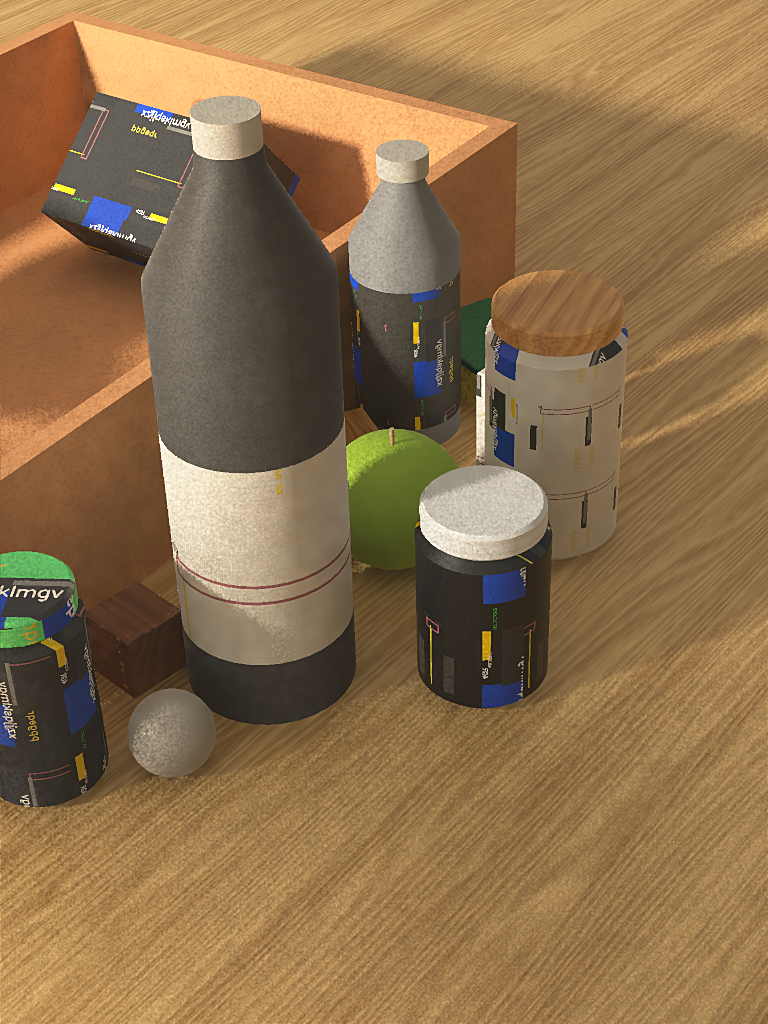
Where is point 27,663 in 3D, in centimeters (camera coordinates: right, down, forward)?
(-15.9, 6.8, 79.7)

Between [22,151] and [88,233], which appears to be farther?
[22,151]

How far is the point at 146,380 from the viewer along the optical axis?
94.1cm

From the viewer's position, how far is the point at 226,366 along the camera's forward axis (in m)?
0.77

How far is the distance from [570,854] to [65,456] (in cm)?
32.1

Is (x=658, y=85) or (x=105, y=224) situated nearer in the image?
(x=105, y=224)

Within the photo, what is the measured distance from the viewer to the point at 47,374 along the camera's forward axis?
1170 mm

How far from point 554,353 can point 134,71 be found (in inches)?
22.54

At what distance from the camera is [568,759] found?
87.4 cm

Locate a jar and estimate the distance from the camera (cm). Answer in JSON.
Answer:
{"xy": [559, 398], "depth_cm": 93.1}

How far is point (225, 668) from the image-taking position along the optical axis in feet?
2.90

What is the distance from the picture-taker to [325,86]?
49.22 inches

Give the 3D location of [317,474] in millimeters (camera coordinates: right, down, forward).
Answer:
(-31, -17, 824)

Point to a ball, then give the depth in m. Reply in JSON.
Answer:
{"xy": [171, 733], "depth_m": 0.844}

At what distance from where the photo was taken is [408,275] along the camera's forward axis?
40.20 inches

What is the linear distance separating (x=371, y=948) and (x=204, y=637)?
18.2 centimetres

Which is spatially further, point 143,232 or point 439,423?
point 143,232

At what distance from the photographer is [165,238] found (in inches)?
30.54

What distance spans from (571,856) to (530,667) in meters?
0.11
